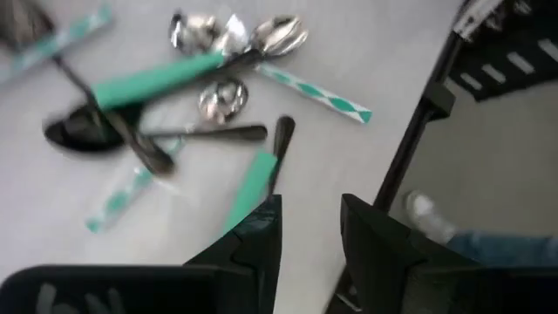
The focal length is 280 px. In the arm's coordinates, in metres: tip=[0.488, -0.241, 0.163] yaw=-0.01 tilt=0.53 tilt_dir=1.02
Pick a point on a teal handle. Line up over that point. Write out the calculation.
Teal handle: at (250, 188)
Where the gripper would land: (244, 197)
Offset right in the image ≈ 0.005 m
Offset up in the image ≈ 0.008 m
Image right, in the arm's axes = (cos(yaw), sin(yaw)) = (cos(-0.01), sin(-0.01)) = (1.000, -0.010)
Image up, in the arm's axes = (-sin(yaw), cos(yaw)) = (0.010, 1.000)
Move = offset right × image right + offset up × image up = 0.005 × (1.000, -0.010) + 0.008 × (0.010, 1.000) = (0.005, 0.008) m
New position = tip + move = (0.488, -0.241) + (0.005, 0.008) = (0.493, -0.233) m
Distance to move = √(0.005² + 0.008²) = 0.009 m
Lined up to begin with (within 0.02 m)? 0.009 < 0.02, so yes
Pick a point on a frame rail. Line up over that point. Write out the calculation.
Frame rail: at (418, 131)
Where the gripper would land: (244, 197)
Offset right in the image ≈ 0.189 m
Offset up in the image ≈ 0.070 m
Image right, in the arm's axes = (cos(yaw), sin(yaw)) = (cos(-0.01), sin(-0.01)) = (1.000, -0.010)
Image up, in the arm's axes = (-sin(yaw), cos(yaw)) = (0.010, 1.000)
Move = offset right × image right + offset up × image up = 0.189 × (1.000, -0.010) + 0.070 × (0.010, 1.000) = (0.190, 0.068) m
New position = tip + move = (0.488, -0.241) + (0.190, 0.068) = (0.678, -0.173) m
Distance to move = √(0.190² + 0.068²) = 0.202 m
Lined up to begin with (within 0.02 m)? 0.202 ≥ 0.02, so no
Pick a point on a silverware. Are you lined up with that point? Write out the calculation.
Silverware: at (223, 100)
Where the gripper would land: (244, 197)
Offset right in the image ≈ -0.020 m
Offset up in the image ≈ 0.087 m
Image right, in the arm's axes = (cos(yaw), sin(yaw)) = (cos(-0.01), sin(-0.01)) = (1.000, -0.010)
Image up, in the arm's axes = (-sin(yaw), cos(yaw)) = (0.010, 1.000)
Move = offset right × image right + offset up × image up = -0.020 × (1.000, -0.010) + 0.087 × (0.010, 1.000) = (-0.019, 0.087) m
New position = tip + move = (0.488, -0.241) + (-0.019, 0.087) = (0.469, -0.154) m
Distance to move = √((-0.019)² + 0.087²) = 0.089 m
Lined up (within 0.02 m)? 0.089 ≥ 0.02, so no
